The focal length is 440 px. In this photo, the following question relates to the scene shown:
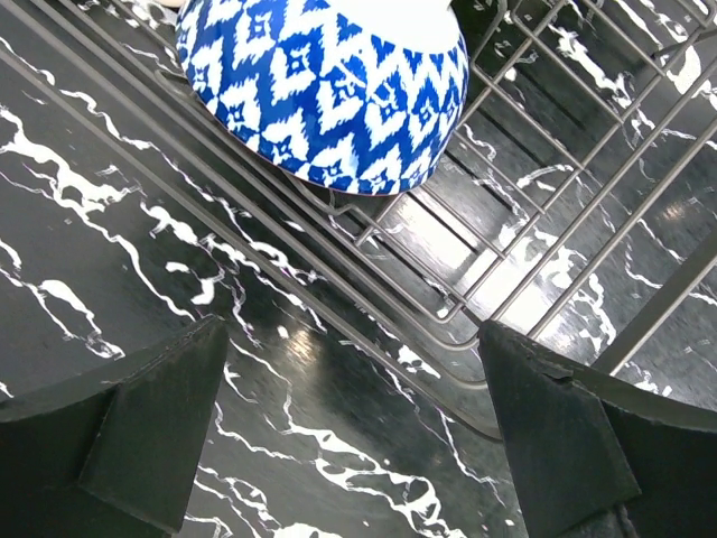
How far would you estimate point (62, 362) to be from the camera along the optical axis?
0.792ft

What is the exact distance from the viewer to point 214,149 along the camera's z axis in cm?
23.5

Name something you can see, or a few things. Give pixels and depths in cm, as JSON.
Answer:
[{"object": "racked blue-patterned bowl", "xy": [336, 95], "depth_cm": 13.3}]

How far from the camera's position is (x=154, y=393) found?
0.307 feet

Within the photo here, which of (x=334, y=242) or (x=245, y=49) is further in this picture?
(x=334, y=242)

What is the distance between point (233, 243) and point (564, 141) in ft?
0.627

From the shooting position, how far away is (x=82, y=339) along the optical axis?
241 mm

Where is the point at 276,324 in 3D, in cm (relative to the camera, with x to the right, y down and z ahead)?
(-4.7, 2.9, 24.4)

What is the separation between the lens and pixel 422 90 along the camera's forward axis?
0.466ft

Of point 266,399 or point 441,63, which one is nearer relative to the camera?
point 441,63

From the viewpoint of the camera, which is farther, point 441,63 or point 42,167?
point 42,167

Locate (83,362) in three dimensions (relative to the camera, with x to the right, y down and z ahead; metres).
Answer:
(-0.155, 0.050, 0.242)

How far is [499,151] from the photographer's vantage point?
24.0 centimetres

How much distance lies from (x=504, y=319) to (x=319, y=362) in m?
0.108

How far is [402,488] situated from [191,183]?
0.691 ft

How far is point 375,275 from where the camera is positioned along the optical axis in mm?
243

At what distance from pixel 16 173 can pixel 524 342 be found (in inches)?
10.49

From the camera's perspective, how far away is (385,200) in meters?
0.240
